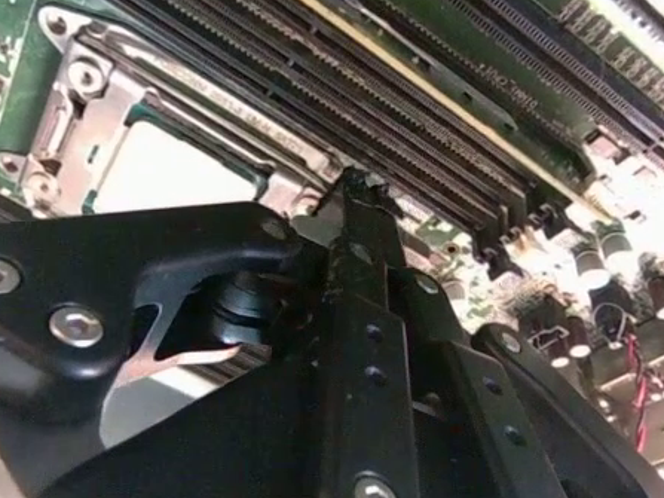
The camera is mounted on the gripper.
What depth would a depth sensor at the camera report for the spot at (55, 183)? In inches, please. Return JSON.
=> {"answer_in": 6.9}
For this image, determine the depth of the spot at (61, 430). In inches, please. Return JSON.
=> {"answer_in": 2.7}
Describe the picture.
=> A black robotic gripper reaches over a green computer motherboard with a metal-framed processor socket, long dark memory slots and red wires at the right.
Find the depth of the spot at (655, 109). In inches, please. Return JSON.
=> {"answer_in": 5.4}
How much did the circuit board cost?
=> The photo can't show that.
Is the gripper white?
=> No, it's black.
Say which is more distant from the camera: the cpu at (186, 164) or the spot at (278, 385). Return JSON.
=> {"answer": "cpu at (186, 164)"}
